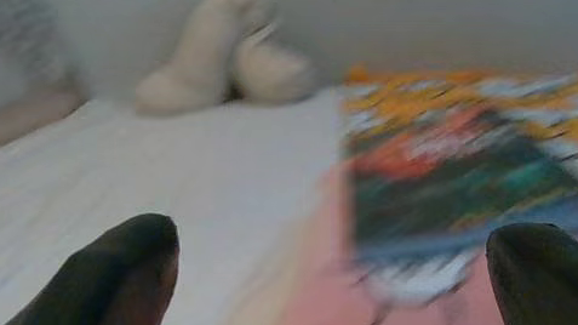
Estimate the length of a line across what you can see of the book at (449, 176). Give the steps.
Actual span ≈ 14.1 cm
Opposite edges: (347, 184), (565, 169)
Span in pixels = sqrt((565 - 347)^2 + (184 - 169)^2) = 219 px
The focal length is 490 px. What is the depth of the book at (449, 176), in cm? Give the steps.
Depth = focal length * actual span / span in pixels = 490 * 14.1 / 219 = 31.5 cm
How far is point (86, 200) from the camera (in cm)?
75.5
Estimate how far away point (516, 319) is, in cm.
9.2
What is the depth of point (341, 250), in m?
0.29
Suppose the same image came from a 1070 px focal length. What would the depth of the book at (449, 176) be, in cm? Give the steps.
Depth = focal length * actual span / span in pixels = 1070 * 14.1 / 219 = 68.9 cm
